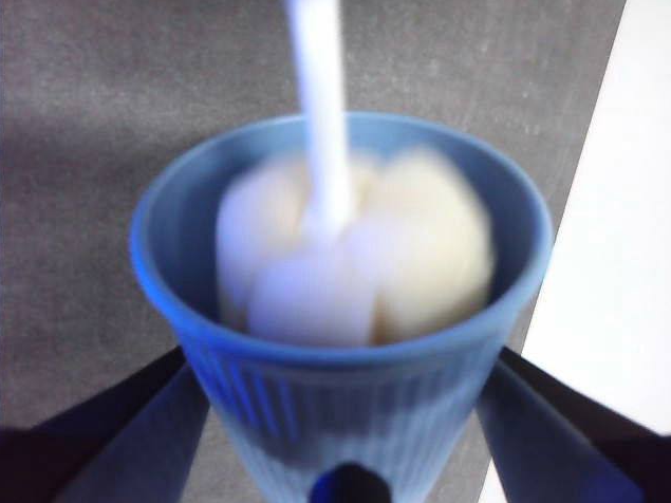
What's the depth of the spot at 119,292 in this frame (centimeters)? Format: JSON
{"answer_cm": 20.4}

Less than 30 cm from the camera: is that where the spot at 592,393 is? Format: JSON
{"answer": false}

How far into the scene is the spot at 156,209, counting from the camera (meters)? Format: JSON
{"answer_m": 0.093}

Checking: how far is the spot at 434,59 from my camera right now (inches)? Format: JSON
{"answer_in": 12.8}

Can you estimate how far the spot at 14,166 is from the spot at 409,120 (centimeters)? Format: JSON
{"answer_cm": 13.2}

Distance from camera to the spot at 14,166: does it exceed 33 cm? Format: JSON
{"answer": false}

